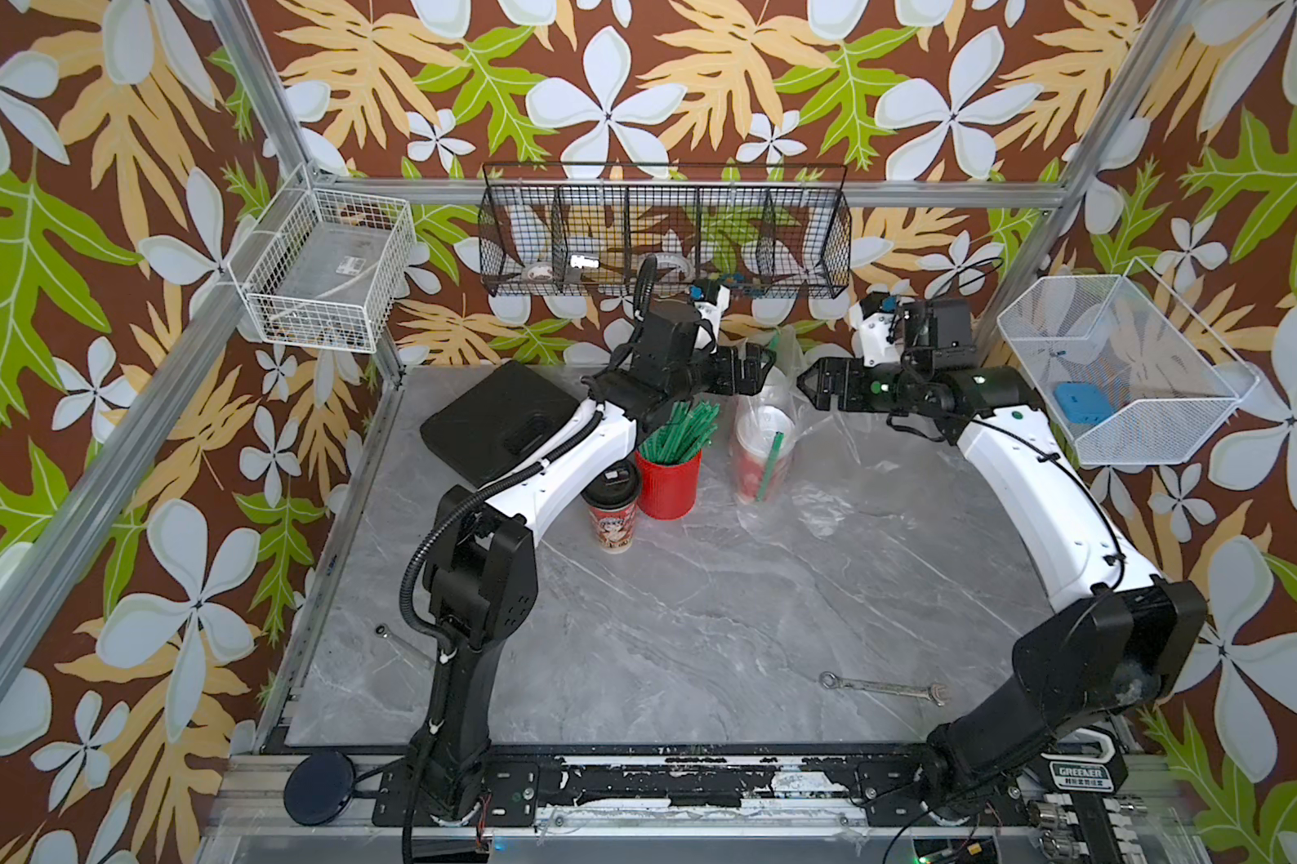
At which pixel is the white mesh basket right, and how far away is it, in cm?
(1121, 372), 85.2 cm
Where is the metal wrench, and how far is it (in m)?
(830, 679), 0.849 m
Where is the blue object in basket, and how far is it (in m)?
(1085, 403), 0.815 m
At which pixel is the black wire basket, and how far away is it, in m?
(589, 229), 1.011 m
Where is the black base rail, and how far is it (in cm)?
(536, 786), 75.9 cm
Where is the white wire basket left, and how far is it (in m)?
(317, 266), 0.880 m
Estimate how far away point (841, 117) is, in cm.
87.3
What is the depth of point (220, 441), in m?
0.763
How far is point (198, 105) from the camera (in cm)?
73.0
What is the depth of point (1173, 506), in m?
0.762
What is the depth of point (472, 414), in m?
1.101
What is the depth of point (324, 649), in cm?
87.5
